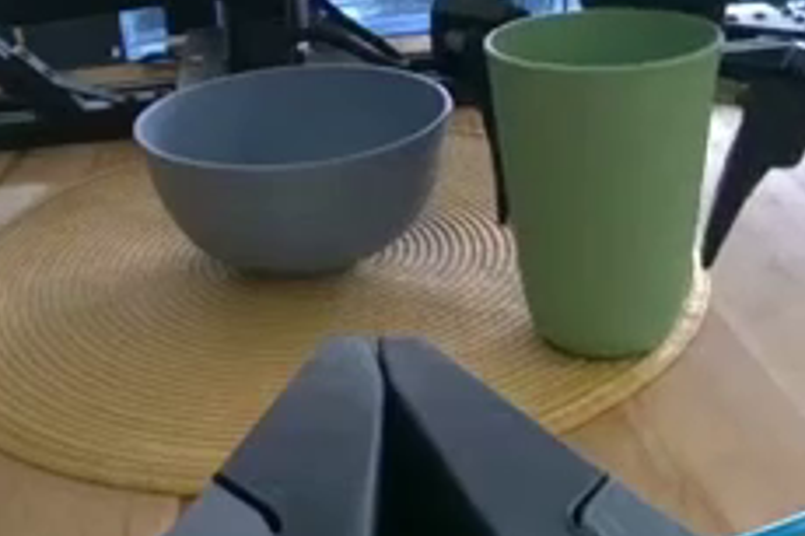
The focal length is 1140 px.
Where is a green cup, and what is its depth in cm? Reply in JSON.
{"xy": [603, 75], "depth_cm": 38.1}
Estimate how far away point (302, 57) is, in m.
0.74
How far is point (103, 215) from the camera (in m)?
0.62
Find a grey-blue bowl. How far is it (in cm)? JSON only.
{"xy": [302, 218], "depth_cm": 47.3}
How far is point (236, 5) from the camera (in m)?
0.73
